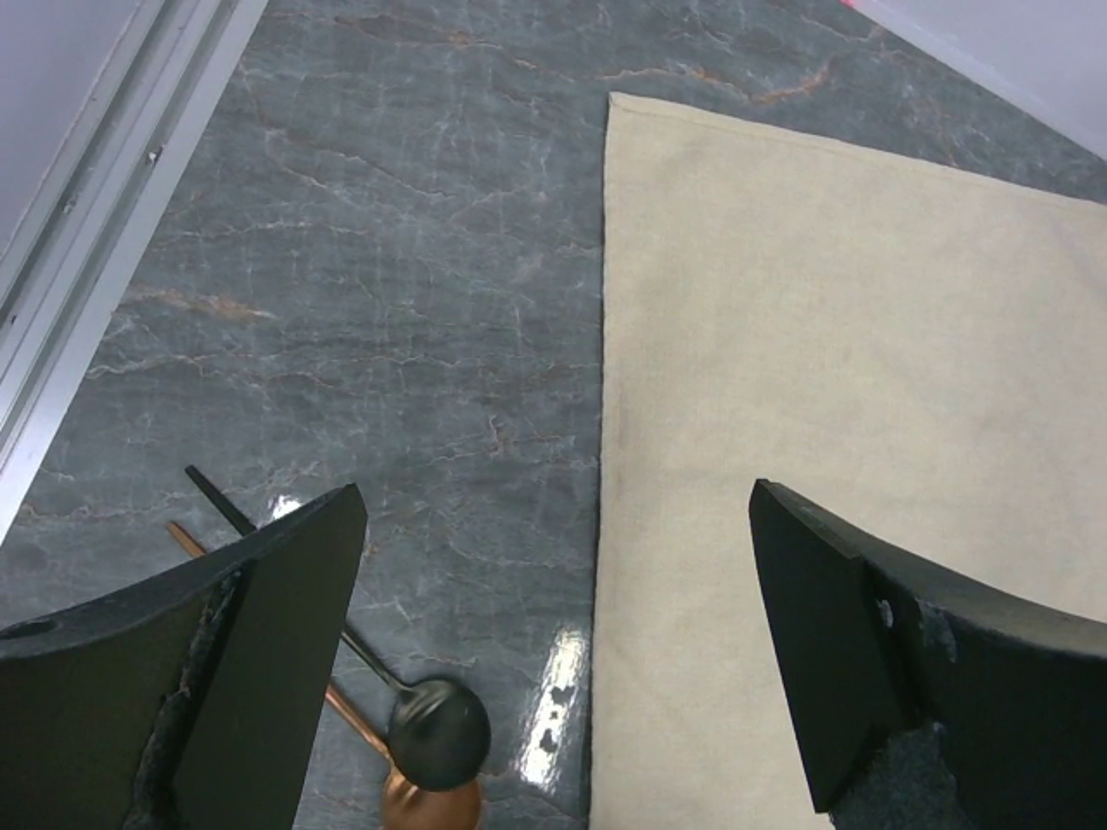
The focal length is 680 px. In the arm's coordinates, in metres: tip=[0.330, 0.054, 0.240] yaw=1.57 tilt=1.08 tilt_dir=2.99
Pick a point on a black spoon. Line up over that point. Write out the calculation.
Black spoon: at (440, 730)
Going straight down, the gripper lands at: (443, 525)
Gap right in the image ~ -0.001 m
Gap up in the image ~ -0.101 m
Image right, in the arm's axes = (cos(yaw), sin(yaw)) = (cos(1.57), sin(1.57)) = (0.001, 1.000)
Image up, in the arm's axes = (-sin(yaw), cos(yaw)) = (-1.000, 0.001)
Move = gap right * image right + gap up * image up = -0.001 * (0.001, 1.000) + (-0.101) * (-1.000, 0.001) = (0.101, -0.001) m
Target = tip + move = (0.330, 0.054) + (0.101, -0.001) = (0.431, 0.053) m
Distance to move = sqrt(0.101**2 + (-0.001)**2) = 0.101 m
Lined up to begin with (within 0.02 m)? 0.101 >= 0.02, so no
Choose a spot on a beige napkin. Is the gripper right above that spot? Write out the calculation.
Beige napkin: at (858, 327)
Going straight down, the gripper lands at: (443, 525)
Gap right in the image ~ 0.277 m
Gap up in the image ~ 0.134 m
Image right, in the arm's axes = (cos(yaw), sin(yaw)) = (cos(1.57), sin(1.57)) = (0.001, 1.000)
Image up, in the arm's axes = (-sin(yaw), cos(yaw)) = (-1.000, 0.001)
Move = gap right * image right + gap up * image up = 0.277 * (0.001, 1.000) + 0.134 * (-1.000, 0.001) = (-0.134, 0.277) m
Target = tip + move = (0.330, 0.054) + (-0.134, 0.277) = (0.196, 0.331) m
Distance to move = sqrt((-0.134)**2 + 0.277**2) = 0.308 m
Lined up (within 0.02 m)? 0.308 >= 0.02, so no
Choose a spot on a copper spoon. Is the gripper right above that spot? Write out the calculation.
Copper spoon: at (402, 799)
Going straight down, the gripper lands at: (443, 525)
Gap right in the image ~ -0.018 m
Gap up in the image ~ -0.134 m
Image right, in the arm's axes = (cos(yaw), sin(yaw)) = (cos(1.57), sin(1.57)) = (0.001, 1.000)
Image up, in the arm's axes = (-sin(yaw), cos(yaw)) = (-1.000, 0.001)
Move = gap right * image right + gap up * image up = -0.018 * (0.001, 1.000) + (-0.134) * (-1.000, 0.001) = (0.134, -0.018) m
Target = tip + move = (0.330, 0.054) + (0.134, -0.018) = (0.464, 0.036) m
Distance to move = sqrt(0.134**2 + (-0.018)**2) = 0.135 m
Lined up (within 0.02 m)? 0.135 >= 0.02, so no
